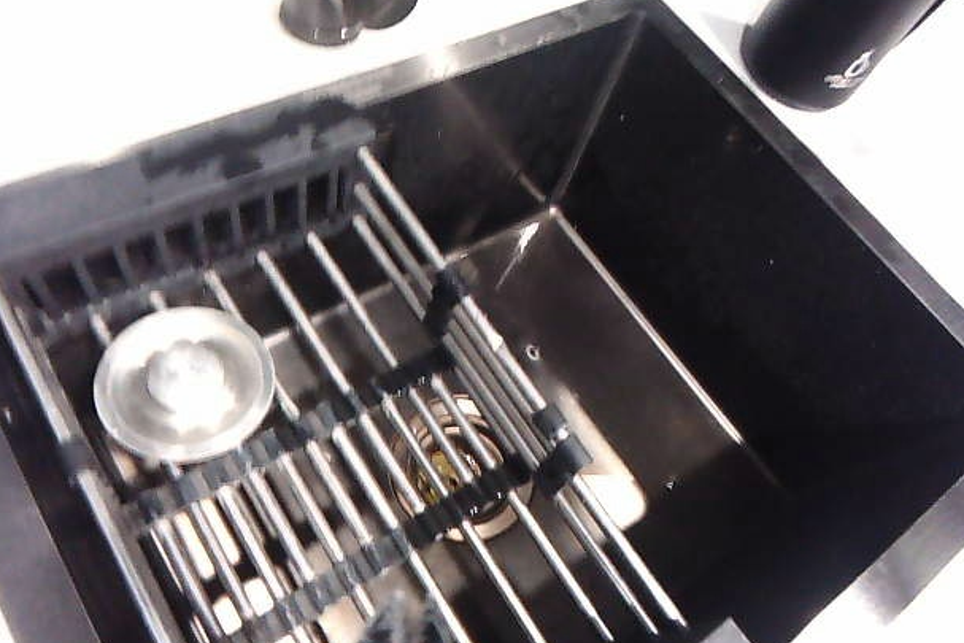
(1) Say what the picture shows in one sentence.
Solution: The picture shows a dark sink with a metal-rod rack across it and a round metal piece resting on the rack.
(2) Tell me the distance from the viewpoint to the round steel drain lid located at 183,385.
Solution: About 369 mm.
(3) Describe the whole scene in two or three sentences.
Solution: A dark rectangular sink is set into a white countertop, with a rack of metal rods lying across part of it. A round, shiny metal piece rests on the left side of the rack, and a drain is visible below the rods. A black cylindrical container with a light logo stands on the counter at the upper right.
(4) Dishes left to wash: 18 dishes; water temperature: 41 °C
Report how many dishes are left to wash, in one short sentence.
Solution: There are 18 dishes left to wash.
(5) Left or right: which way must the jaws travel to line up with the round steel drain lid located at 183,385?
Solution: Left for the round steel drain lid located at 183,385.
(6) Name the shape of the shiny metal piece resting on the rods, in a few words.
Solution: Round, like a disc.
